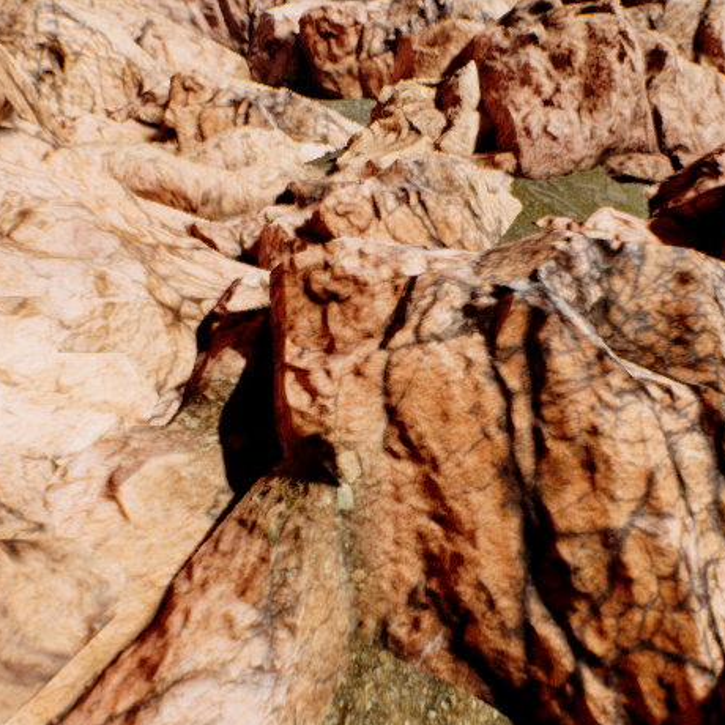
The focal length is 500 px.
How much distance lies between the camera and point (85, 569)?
343 inches

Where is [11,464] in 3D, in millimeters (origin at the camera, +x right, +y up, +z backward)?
(-6306, -1870, -9926)

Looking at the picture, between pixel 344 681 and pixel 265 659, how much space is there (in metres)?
1.63

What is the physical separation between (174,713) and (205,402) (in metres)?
6.16

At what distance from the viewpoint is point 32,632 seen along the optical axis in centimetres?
799

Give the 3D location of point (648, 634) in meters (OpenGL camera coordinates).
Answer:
(4.43, -4.21, -7.23)

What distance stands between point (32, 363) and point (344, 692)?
8.49 metres

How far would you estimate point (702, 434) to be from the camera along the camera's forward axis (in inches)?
312

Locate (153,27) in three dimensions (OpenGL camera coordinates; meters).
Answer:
(-24.52, 39.97, -64.83)

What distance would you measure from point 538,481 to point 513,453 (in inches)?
24.4

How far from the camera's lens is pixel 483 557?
27.2ft

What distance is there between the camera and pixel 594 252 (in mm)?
9859

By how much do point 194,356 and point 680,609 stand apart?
459 inches

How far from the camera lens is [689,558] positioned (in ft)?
24.0

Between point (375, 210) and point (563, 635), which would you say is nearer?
point (563, 635)

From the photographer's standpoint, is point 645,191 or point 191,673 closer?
point 191,673

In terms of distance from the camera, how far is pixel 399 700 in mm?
8159

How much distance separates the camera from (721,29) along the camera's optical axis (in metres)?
20.7

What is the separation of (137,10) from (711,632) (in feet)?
269

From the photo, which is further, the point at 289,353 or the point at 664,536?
the point at 289,353

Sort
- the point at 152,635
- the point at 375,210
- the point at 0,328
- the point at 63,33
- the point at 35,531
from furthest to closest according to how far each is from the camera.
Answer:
the point at 63,33 > the point at 375,210 > the point at 0,328 > the point at 35,531 > the point at 152,635

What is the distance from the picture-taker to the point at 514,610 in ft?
26.3

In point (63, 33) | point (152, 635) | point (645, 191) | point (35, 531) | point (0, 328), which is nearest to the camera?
point (152, 635)
